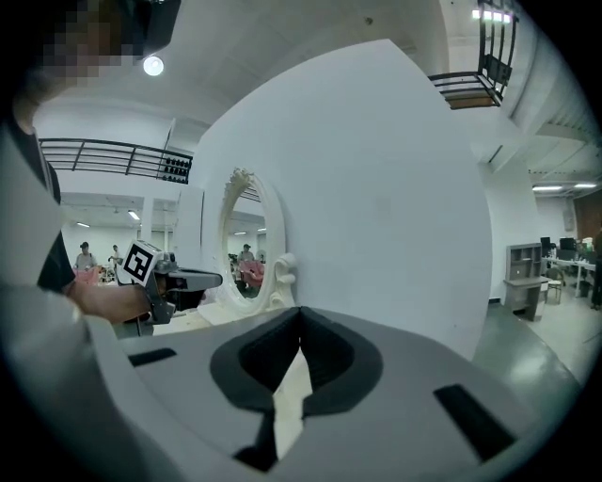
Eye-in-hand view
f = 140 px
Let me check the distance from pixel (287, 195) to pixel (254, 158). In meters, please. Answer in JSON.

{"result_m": 0.376}

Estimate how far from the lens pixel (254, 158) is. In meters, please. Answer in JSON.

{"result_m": 0.681}

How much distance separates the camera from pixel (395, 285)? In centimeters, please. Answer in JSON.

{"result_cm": 28.1}

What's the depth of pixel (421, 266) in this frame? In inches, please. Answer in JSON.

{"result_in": 9.8}

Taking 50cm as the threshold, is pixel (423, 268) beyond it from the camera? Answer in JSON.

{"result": false}

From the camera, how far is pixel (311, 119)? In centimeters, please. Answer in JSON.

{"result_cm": 44.7}

